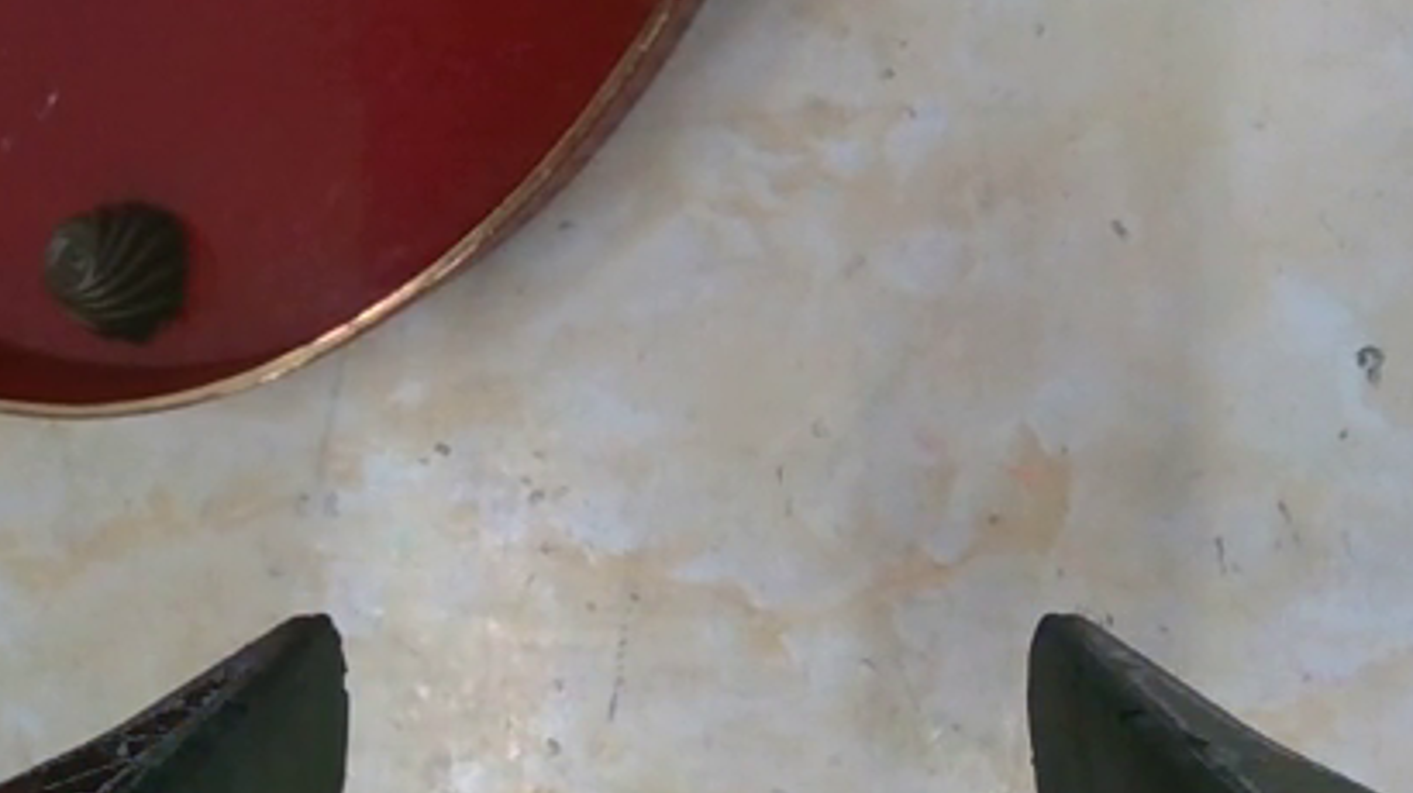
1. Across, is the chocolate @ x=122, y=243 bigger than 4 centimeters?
no
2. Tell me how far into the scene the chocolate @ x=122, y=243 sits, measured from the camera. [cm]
29.7
